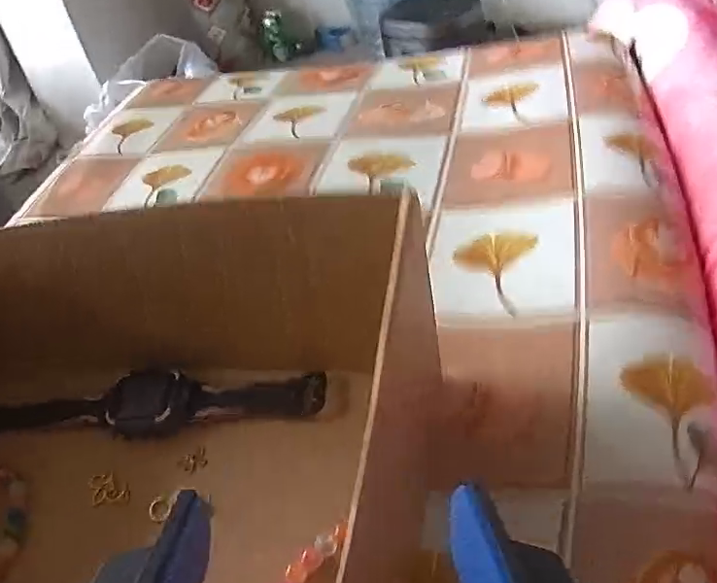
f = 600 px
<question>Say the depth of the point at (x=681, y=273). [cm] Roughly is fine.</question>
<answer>approx. 29 cm</answer>
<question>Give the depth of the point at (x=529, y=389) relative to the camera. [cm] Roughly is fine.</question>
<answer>approx. 27 cm</answer>
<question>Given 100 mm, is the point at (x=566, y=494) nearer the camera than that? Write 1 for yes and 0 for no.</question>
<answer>0</answer>
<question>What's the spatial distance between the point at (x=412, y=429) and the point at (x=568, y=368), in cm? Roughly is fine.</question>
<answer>approx. 10 cm</answer>
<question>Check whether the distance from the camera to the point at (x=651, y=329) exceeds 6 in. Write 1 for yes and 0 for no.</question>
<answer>1</answer>
